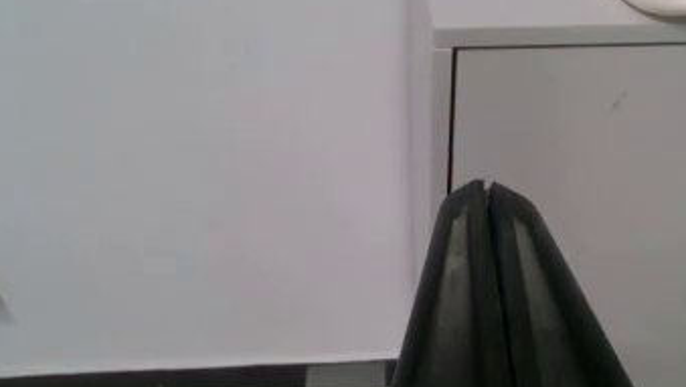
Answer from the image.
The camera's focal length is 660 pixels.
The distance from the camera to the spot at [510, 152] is 30 centimeters.
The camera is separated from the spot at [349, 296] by 77 centimeters.
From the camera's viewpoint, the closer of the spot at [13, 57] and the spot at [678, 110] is the spot at [678, 110].
